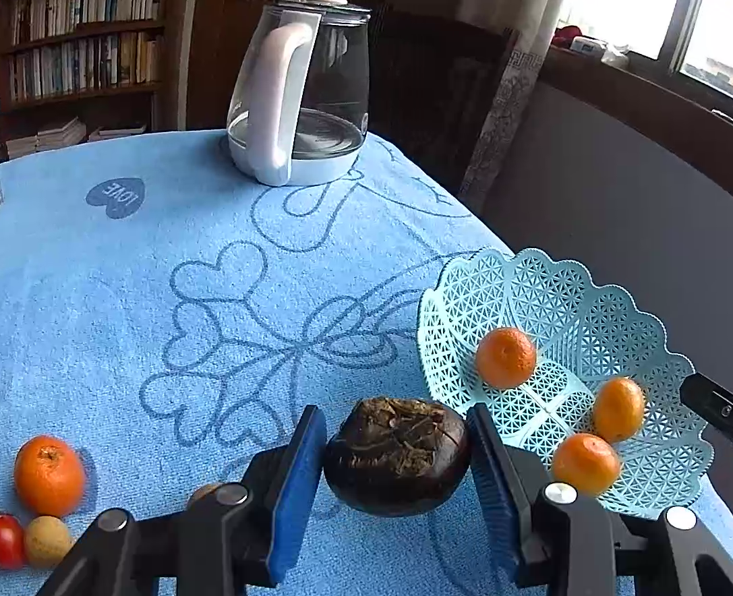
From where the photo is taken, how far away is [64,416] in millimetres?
181

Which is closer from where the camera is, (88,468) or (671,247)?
(88,468)

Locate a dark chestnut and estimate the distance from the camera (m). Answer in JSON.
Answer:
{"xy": [397, 458], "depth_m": 0.096}

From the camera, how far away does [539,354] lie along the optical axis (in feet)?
0.949

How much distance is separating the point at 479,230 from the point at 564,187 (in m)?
0.633

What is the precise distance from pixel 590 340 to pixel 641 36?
0.928 meters

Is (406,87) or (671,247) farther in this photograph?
(406,87)

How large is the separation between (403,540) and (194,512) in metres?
0.142

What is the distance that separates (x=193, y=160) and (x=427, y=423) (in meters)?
0.411

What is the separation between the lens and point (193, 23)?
1.346 metres

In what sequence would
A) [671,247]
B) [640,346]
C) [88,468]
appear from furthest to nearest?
[671,247] → [640,346] → [88,468]

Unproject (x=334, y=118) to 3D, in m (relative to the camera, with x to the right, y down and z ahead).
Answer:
(-0.034, -0.178, 0.385)

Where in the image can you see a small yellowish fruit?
[48,539]

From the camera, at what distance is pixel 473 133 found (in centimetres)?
103.1

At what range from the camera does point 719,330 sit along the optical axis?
52.3 centimetres

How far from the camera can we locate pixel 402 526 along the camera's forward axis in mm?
181

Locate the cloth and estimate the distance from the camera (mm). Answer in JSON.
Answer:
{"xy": [131, 282], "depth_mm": 262}

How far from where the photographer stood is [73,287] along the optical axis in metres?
0.245

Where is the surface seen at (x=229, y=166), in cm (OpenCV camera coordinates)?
(-14.9, -14.2, 41.5)

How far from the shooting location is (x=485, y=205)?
1.189 metres
